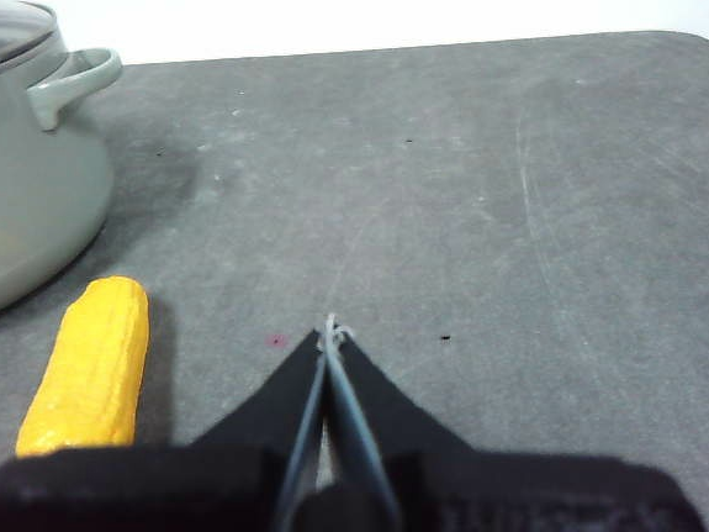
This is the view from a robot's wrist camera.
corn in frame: YES
